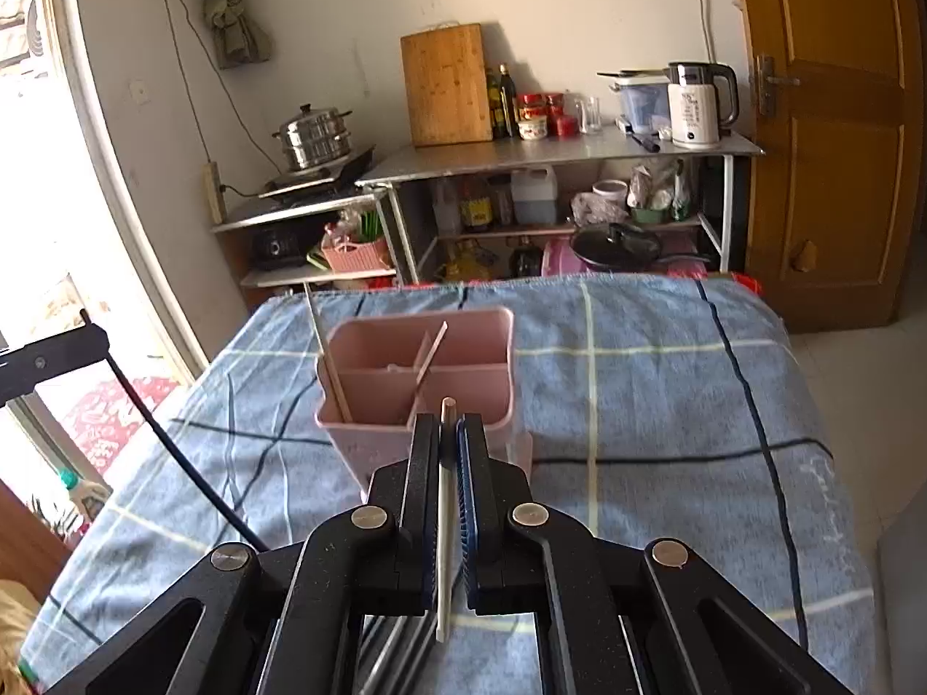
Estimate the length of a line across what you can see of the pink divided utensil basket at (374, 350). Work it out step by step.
Physical size ~ 15.2 cm
Edge pixels: (318, 408), (513, 389)
Apparent size = sqrt((513 - 318)**2 + (408 - 389)**2) = 196 px
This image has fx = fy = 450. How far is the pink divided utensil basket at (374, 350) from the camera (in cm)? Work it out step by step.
Depth = focal length * physical size / apparent size = 450 * 15.2 / 196 = 34.9 cm
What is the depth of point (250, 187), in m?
1.704
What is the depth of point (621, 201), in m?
1.453
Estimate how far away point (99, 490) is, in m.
1.018
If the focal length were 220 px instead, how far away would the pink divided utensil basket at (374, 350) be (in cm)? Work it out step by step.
Depth = focal length * physical size / apparent size = 220 * 15.2 / 196 = 17.1 cm
